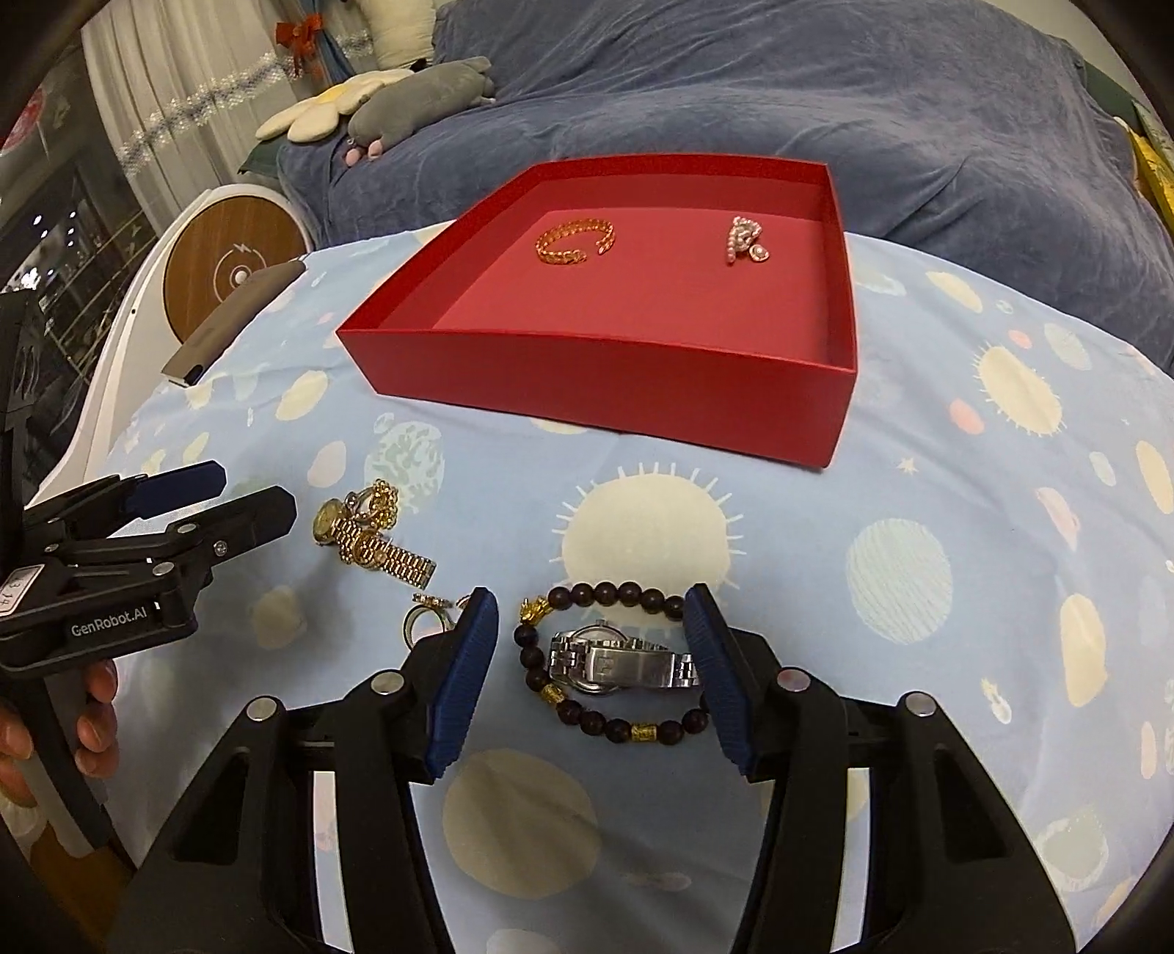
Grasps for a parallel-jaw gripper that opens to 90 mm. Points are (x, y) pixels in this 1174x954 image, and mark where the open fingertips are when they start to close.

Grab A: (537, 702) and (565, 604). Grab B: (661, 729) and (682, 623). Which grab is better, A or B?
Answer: B

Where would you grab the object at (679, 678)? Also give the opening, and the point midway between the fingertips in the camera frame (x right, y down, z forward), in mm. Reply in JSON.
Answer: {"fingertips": [[615, 723], [624, 609]], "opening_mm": 38, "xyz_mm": [10, 59, 132]}

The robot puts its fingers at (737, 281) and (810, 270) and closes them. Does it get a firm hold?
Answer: No

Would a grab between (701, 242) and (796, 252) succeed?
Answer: Yes

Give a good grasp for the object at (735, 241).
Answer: [[714, 243], [779, 250]]

